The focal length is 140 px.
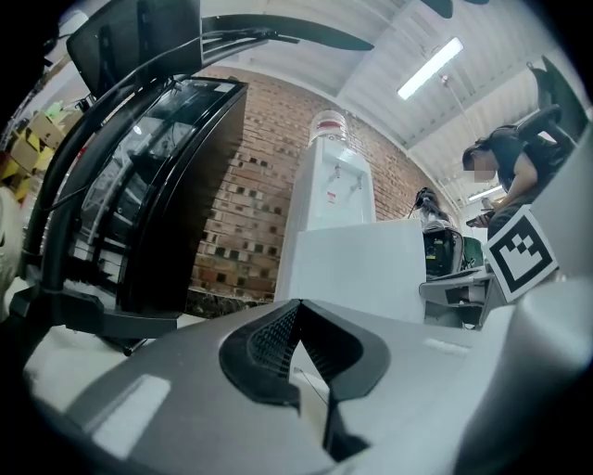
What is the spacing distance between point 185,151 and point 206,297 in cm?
58.2

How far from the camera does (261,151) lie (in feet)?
2.741

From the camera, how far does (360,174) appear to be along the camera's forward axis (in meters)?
0.511

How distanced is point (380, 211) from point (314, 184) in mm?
1007

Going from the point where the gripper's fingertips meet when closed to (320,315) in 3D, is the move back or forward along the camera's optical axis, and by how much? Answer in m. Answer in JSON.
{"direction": "back", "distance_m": 0.028}

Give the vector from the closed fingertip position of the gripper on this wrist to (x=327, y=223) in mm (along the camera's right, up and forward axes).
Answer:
(80, 89, 302)

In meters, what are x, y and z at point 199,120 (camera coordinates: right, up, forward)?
(-0.310, 0.362, 0.310)

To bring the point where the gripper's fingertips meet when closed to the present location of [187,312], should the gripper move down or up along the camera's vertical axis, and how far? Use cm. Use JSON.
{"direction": "down", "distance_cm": 29.4}

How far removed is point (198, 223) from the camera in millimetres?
517

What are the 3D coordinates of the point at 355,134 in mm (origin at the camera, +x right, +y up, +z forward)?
(658, 1155, 1345)

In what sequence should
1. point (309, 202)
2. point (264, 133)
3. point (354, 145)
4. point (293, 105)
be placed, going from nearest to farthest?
point (309, 202) < point (264, 133) < point (293, 105) < point (354, 145)

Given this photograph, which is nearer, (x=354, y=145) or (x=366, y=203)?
(x=366, y=203)

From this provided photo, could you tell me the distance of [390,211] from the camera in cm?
122.5

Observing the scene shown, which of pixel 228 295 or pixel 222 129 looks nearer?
pixel 222 129

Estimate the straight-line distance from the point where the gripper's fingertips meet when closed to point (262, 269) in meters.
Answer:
0.617

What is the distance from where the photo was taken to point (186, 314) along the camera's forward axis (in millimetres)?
476

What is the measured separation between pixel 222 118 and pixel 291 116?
92.9cm

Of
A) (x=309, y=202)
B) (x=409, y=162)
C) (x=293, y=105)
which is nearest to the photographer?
(x=309, y=202)

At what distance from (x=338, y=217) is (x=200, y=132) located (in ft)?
1.709

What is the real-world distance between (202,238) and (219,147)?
16.79 inches

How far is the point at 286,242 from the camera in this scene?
0.564 metres

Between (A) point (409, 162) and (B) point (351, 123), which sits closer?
(B) point (351, 123)

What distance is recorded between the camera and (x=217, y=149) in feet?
1.533

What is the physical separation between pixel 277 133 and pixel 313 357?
1.221 m

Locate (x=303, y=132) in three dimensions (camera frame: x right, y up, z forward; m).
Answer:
(0.044, 0.874, 1.030)

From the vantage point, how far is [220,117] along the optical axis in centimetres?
36.9

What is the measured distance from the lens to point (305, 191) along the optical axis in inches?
18.95
